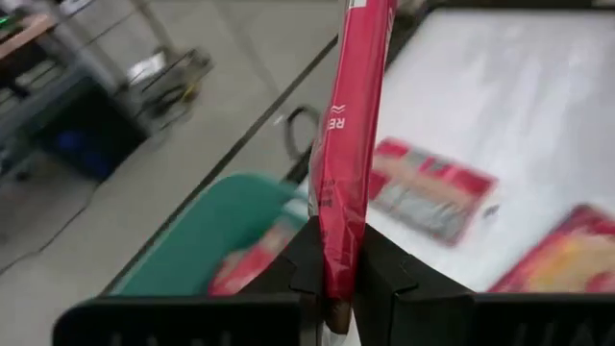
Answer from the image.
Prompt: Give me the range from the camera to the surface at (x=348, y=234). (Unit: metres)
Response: 0.079 metres

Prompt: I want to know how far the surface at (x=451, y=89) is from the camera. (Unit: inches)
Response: 19.9 inches

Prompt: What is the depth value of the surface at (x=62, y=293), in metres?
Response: 1.622 metres

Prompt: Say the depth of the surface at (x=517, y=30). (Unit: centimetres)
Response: 54.8 centimetres

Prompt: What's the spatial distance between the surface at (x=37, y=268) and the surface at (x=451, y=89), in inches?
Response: 91.7 inches

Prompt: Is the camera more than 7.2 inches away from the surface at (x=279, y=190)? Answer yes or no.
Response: yes

